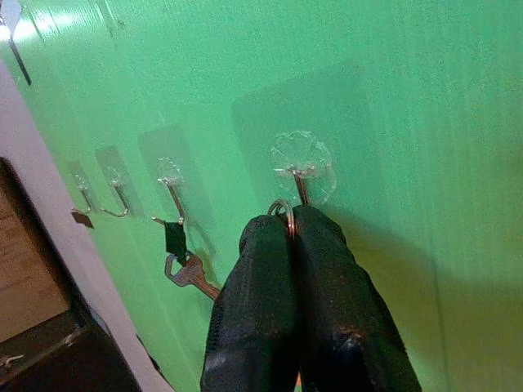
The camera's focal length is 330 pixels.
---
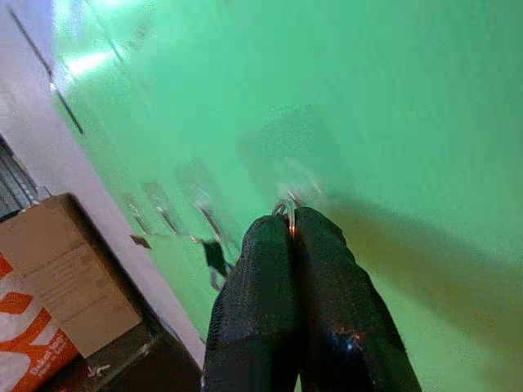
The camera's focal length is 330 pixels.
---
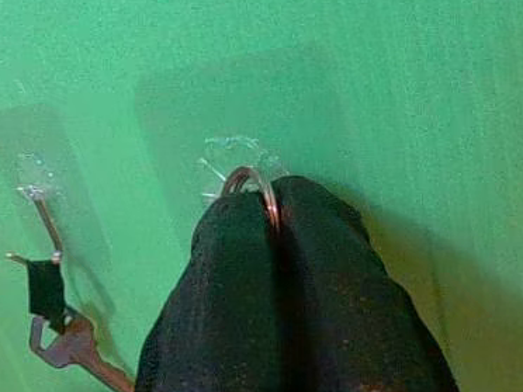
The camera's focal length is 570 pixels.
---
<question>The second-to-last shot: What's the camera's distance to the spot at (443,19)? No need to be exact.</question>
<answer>6 centimeters.</answer>
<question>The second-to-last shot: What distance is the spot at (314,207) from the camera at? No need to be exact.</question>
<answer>12 centimeters.</answer>
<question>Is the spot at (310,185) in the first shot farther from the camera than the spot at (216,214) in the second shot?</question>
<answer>No.</answer>
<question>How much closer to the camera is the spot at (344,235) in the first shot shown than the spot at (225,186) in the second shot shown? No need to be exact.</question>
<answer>7 centimeters.</answer>
